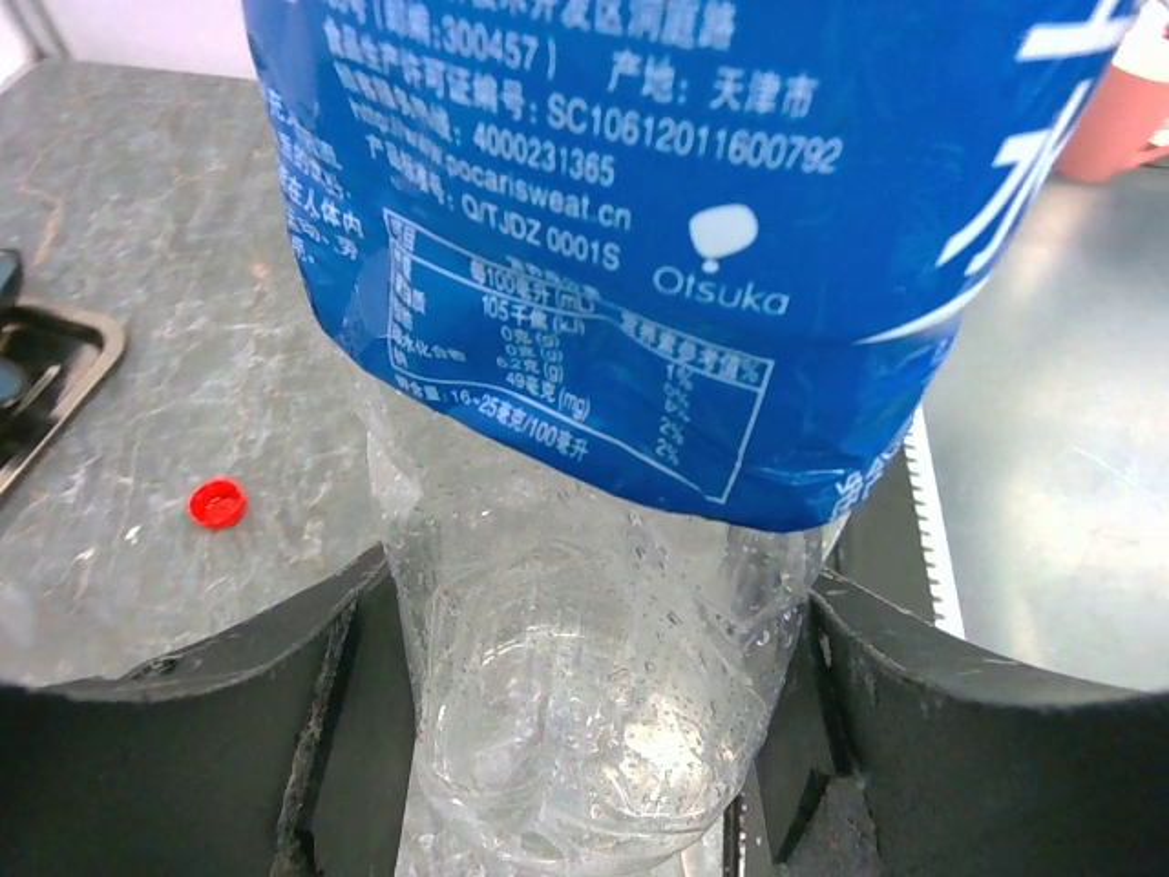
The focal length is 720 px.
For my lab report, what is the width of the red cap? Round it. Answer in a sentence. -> The span of the red cap from edge to edge is 3 centimeters.
